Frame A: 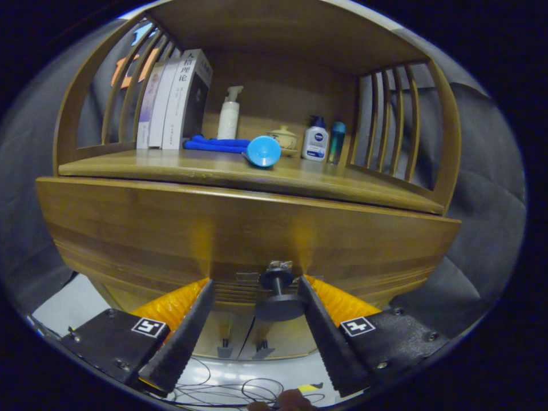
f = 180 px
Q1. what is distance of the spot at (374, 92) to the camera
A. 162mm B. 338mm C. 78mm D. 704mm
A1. B. 338mm

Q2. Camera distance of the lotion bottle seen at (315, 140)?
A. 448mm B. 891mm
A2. A. 448mm

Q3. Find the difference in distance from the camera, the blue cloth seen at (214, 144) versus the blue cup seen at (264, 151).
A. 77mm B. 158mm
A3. B. 158mm

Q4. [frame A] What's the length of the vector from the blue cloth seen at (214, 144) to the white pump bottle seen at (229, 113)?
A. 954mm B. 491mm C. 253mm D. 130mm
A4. D. 130mm

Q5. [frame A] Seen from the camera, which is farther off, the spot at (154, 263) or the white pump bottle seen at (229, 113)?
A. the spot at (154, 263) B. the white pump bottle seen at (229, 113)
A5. B. the white pump bottle seen at (229, 113)

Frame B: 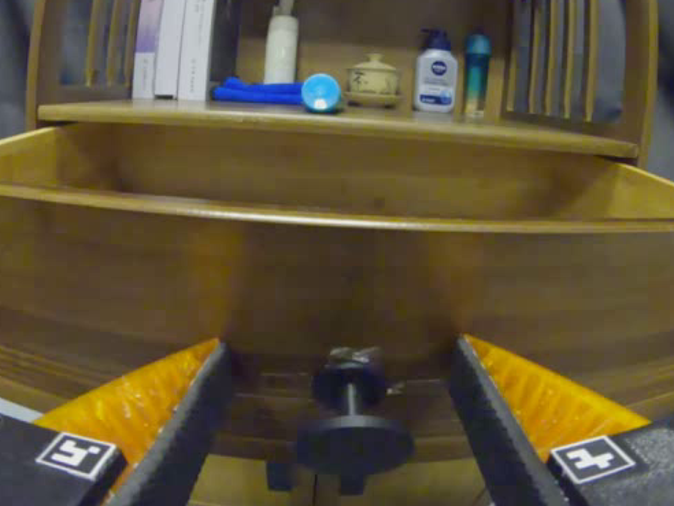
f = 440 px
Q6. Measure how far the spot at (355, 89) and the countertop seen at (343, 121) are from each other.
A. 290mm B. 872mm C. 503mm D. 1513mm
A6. A. 290mm

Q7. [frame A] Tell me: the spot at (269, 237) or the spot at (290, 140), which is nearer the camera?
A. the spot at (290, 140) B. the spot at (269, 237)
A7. B. the spot at (269, 237)

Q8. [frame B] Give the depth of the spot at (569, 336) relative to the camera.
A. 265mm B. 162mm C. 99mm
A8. B. 162mm

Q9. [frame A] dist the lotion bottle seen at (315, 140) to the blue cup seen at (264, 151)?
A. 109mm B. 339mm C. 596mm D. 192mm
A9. B. 339mm

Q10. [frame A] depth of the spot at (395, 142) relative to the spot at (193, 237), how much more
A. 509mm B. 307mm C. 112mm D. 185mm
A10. D. 185mm

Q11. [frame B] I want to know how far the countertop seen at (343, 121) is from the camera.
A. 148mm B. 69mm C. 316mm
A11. C. 316mm

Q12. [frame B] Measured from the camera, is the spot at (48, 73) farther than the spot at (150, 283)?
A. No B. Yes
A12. B. Yes

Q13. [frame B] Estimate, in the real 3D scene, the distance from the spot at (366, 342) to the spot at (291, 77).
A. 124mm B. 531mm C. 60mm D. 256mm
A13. B. 531mm

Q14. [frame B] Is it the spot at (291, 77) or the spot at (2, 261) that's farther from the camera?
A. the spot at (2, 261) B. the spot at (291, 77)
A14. B. the spot at (291, 77)

